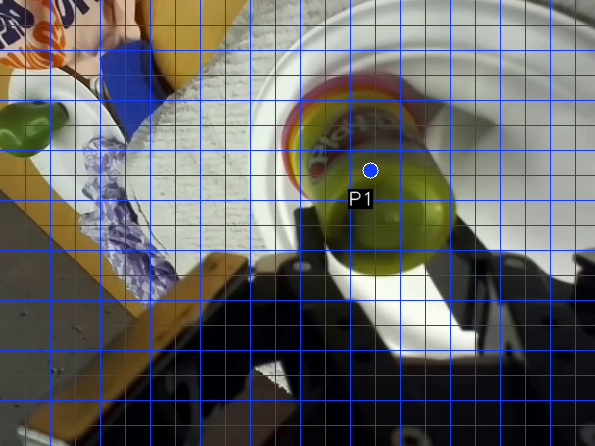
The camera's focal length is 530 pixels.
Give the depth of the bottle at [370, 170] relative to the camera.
0.137 m
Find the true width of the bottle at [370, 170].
0.035 m
